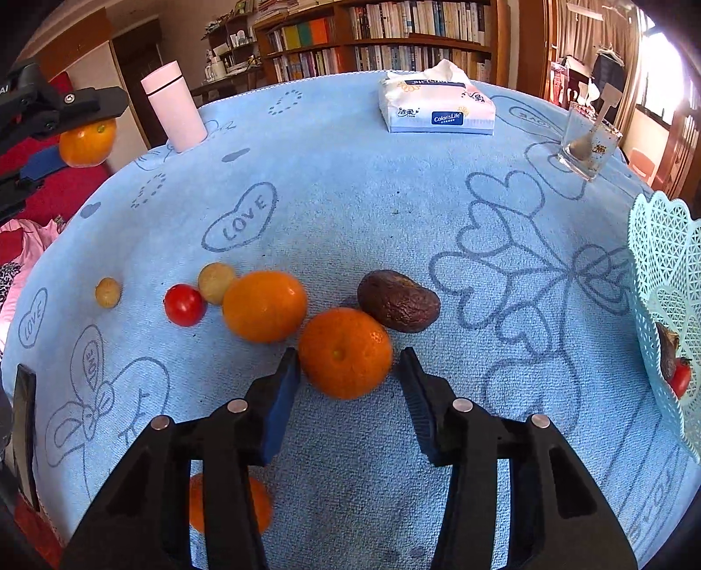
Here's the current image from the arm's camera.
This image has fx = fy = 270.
Input: Say how far the tomato at x=183, y=303 is from the orange at x=344, y=347. Tell me briefly.
Output: About 10.3 cm.
Input: I need the width of the orange at x=344, y=347. Tell me briefly.
Output: I'd say 3.7 cm.
Input: Estimate depth: the dark fruit at x=402, y=305. Tell me briefly.
Output: About 11.4 cm.
